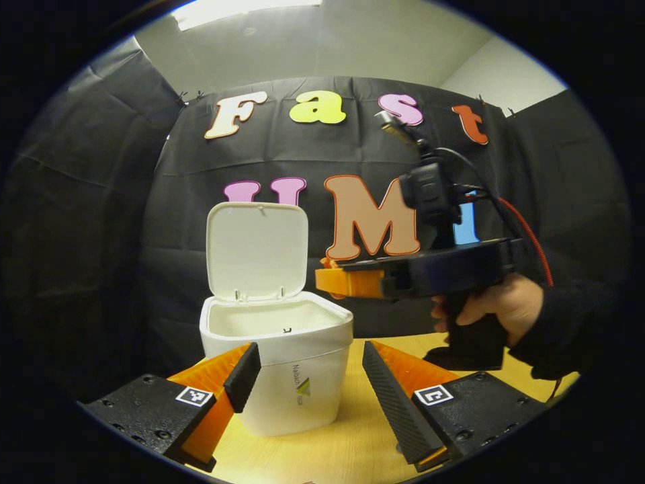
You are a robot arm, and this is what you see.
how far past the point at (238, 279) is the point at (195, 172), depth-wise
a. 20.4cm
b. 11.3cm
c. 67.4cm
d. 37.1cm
d.

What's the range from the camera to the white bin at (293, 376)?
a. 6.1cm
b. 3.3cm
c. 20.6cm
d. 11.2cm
c.

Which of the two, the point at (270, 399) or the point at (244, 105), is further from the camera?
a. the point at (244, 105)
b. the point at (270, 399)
a.

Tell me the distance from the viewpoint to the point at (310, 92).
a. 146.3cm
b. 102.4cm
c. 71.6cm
c.

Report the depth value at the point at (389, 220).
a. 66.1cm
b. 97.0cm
a.

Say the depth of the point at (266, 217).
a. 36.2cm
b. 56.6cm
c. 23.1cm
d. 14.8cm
a.

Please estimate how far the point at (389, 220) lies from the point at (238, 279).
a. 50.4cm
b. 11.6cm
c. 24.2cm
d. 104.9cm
a.

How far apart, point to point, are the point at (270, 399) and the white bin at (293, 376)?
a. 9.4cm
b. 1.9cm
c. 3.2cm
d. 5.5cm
d.

